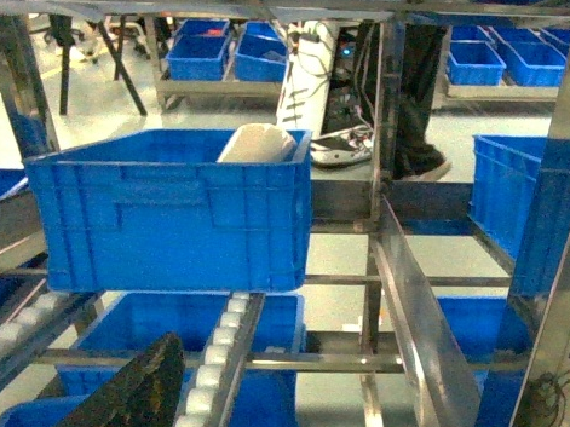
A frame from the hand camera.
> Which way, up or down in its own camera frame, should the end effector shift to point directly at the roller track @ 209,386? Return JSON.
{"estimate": "down"}
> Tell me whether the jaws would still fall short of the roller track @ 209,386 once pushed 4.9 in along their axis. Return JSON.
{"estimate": true}
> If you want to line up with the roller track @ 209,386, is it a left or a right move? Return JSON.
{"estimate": "left"}
